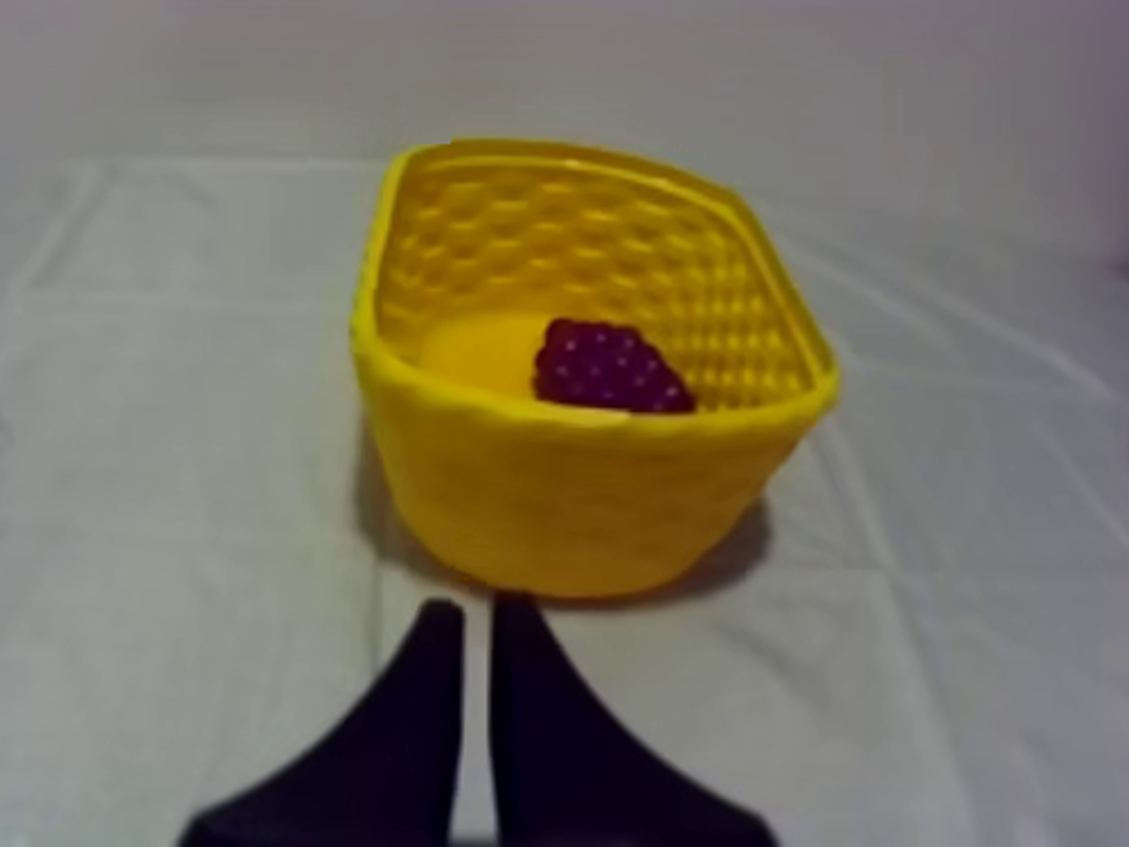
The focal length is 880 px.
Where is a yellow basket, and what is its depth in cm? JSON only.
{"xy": [587, 485], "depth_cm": 28.2}
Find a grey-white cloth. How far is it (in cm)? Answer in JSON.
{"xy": [992, 656], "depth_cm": 34.2}
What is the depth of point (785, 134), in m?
0.637
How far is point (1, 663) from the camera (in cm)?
28.4
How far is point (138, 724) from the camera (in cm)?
27.7
